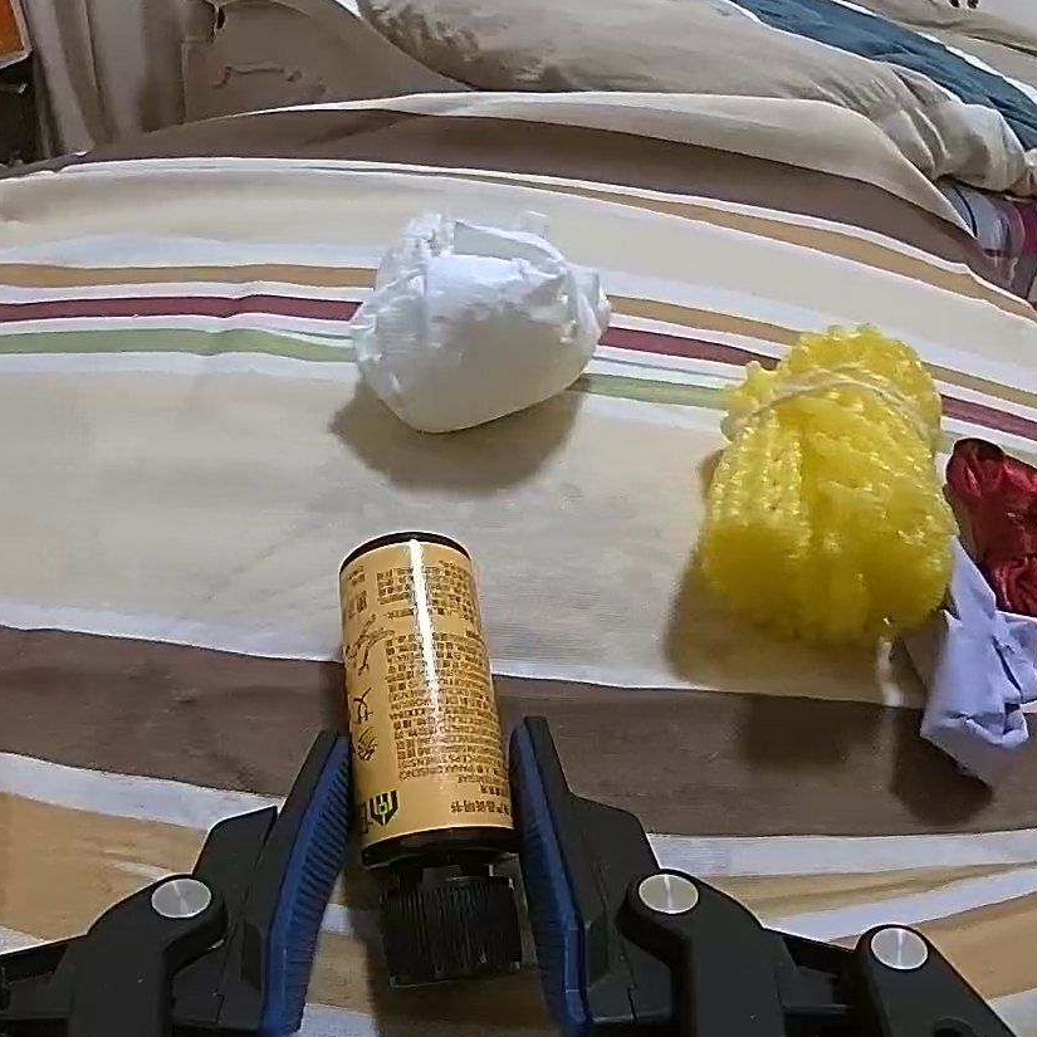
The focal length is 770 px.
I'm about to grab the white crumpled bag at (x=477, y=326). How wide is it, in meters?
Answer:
0.052 m.
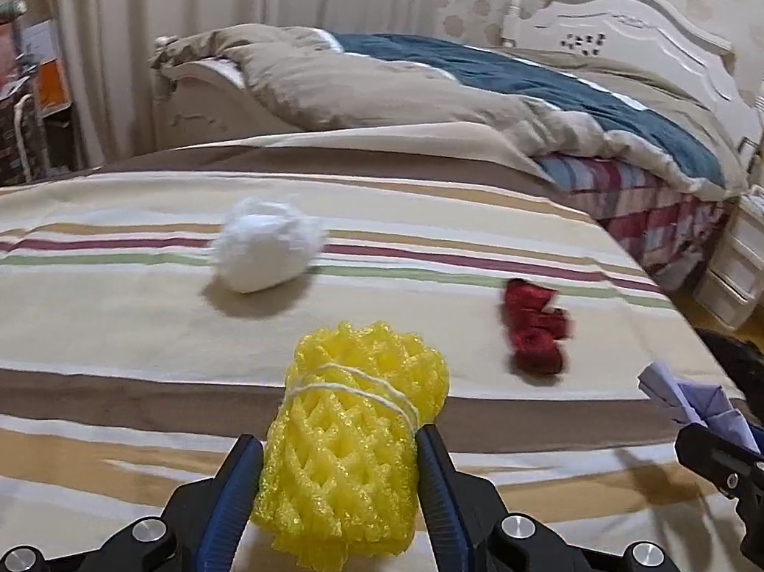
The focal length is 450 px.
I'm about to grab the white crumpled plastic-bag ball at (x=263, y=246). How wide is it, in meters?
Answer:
0.050 m.
